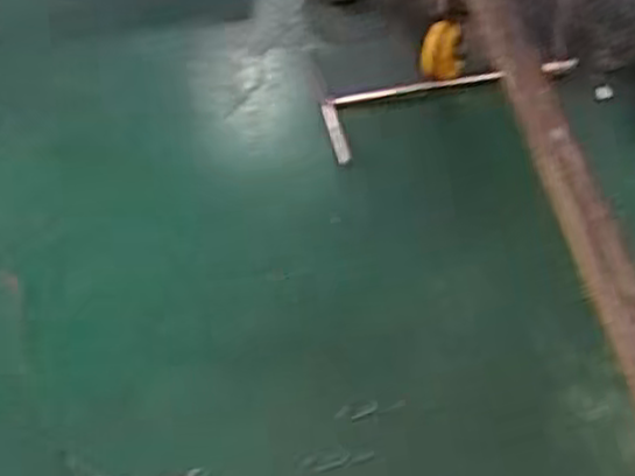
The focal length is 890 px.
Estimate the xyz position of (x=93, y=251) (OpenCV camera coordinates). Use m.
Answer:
(-0.214, 0.013, 0.892)

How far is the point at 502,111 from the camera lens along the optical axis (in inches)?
36.57

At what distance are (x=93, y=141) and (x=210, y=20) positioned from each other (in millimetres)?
225

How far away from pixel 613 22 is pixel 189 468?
668mm

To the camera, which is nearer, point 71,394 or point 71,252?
point 71,394

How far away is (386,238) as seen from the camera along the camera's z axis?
2.788ft

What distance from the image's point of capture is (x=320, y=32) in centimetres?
107.0

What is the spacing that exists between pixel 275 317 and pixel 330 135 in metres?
0.223

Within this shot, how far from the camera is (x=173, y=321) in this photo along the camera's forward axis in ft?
2.708

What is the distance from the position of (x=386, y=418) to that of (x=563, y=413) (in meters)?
0.142

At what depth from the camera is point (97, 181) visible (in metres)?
0.948

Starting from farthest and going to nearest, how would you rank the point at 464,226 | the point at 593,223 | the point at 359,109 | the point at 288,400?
the point at 359,109
the point at 464,226
the point at 288,400
the point at 593,223

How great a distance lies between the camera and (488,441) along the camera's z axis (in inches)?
27.25

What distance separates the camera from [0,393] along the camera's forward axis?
77.1 centimetres

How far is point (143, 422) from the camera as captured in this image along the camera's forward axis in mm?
738

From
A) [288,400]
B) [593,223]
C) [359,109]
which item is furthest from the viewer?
[359,109]

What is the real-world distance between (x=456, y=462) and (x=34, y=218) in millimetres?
495

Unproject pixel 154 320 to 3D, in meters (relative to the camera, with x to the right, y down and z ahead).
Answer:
(-0.146, 0.075, 0.829)

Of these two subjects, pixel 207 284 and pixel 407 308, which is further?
pixel 207 284

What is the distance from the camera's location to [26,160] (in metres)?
0.993

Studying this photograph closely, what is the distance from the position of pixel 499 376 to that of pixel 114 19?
68.8 centimetres

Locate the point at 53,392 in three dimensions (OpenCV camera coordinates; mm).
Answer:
(-219, 129, 775)

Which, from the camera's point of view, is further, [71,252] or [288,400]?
[71,252]
